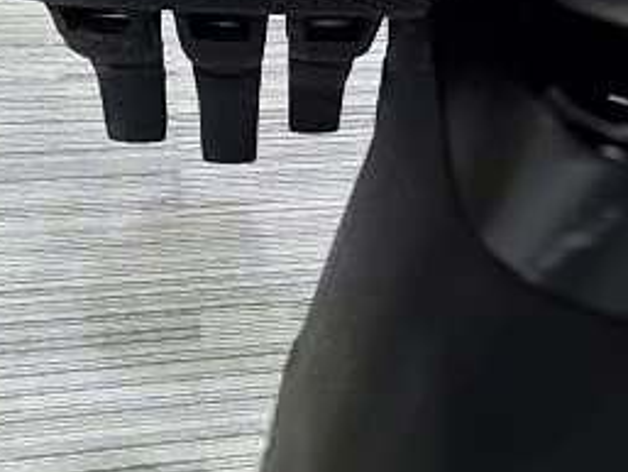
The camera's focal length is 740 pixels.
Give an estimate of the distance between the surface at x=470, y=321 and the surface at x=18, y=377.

61.8 centimetres.

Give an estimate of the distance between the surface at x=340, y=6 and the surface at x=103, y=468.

58.8 centimetres.

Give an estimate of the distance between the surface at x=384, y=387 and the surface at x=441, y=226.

1.7 centimetres.

